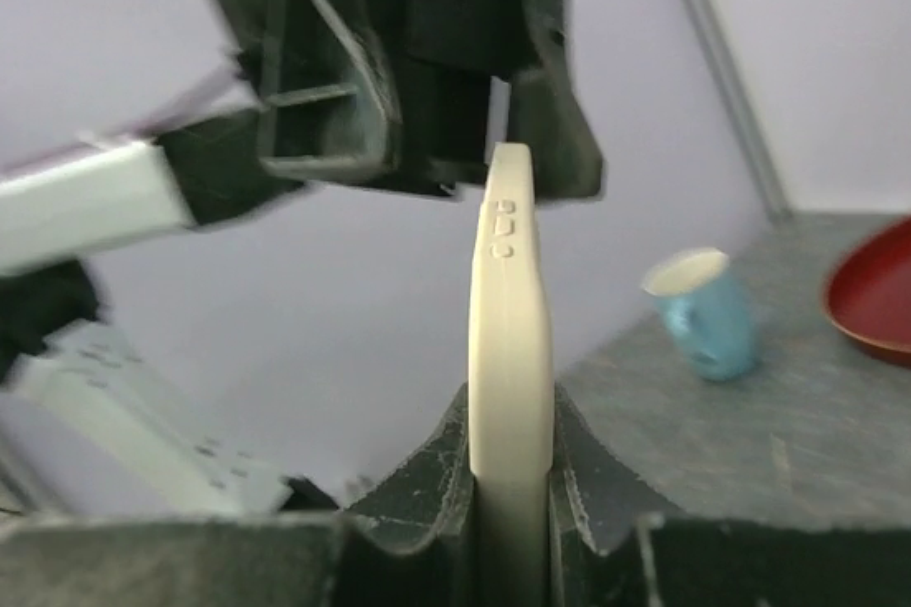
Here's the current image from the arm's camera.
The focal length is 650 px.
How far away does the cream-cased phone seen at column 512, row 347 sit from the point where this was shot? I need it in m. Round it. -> 0.09 metres
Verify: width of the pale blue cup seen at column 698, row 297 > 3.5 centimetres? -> Yes
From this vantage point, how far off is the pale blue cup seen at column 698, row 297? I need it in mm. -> 588 millimetres
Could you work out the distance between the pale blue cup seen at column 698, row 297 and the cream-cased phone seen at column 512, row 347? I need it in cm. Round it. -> 52 centimetres
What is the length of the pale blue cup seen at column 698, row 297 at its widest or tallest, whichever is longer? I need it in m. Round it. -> 0.14 metres
